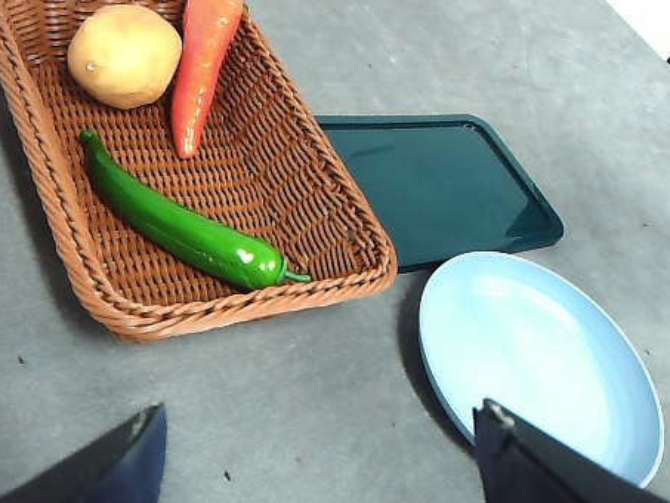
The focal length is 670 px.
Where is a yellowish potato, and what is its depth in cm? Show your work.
Location: (123, 56)
Opposite edges: (96, 97), (153, 12)
Apparent size = sqrt((153 - 96)^2 + (97 - 12)^2) = 102 px
True size: about 7.1 cm
Distance = focal length * true size / apparent size = 670 * 7.1 / 102 = 46.6 cm
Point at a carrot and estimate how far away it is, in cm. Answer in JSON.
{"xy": [215, 2], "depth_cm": 47.8}
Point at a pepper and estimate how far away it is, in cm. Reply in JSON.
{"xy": [241, 258], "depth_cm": 39.4}
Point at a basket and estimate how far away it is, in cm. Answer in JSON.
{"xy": [268, 175], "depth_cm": 47.7}
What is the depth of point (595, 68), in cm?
88.9
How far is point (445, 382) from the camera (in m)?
0.456
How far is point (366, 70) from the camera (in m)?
0.659
